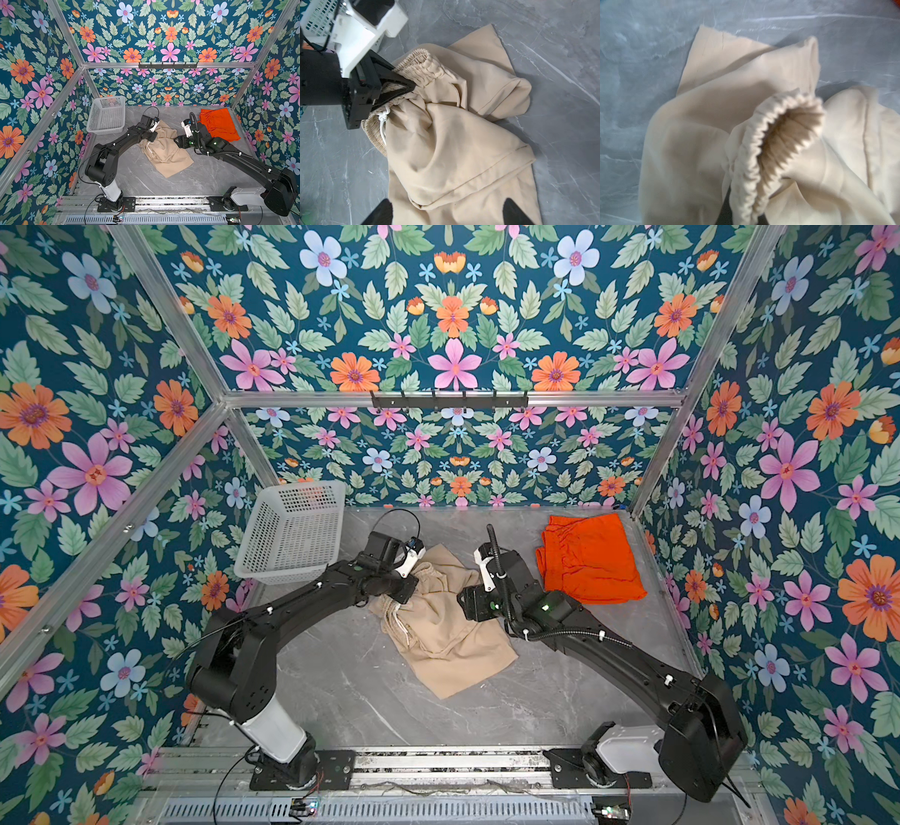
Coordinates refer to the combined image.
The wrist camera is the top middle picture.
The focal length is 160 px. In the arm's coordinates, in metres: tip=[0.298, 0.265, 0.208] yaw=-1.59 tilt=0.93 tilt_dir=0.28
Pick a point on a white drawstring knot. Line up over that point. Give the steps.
White drawstring knot: pixel (383, 117)
Going straight down, the gripper lands at: (486, 194)
Offset right in the image ≈ -0.142 m
Offset up in the image ≈ 0.109 m
Image right, in the arm's axes = (cos(yaw), sin(yaw)) = (cos(-1.59), sin(-1.59)) = (-0.019, -1.000)
Image up, in the arm's axes = (-sin(yaw), cos(yaw)) = (1.000, -0.019)
Move = offset right × image right + offset up × image up = -0.142 × (-0.019, -1.000) + 0.109 × (1.000, -0.019) = (0.112, 0.140) m
Goal = tip + move = (0.298, 0.265) + (0.112, 0.140) = (0.410, 0.405) m
Length of the move = √(0.112² + 0.140²) = 0.179 m
Already lined up (within 0.02 m)? 0.179 ≥ 0.02, so no
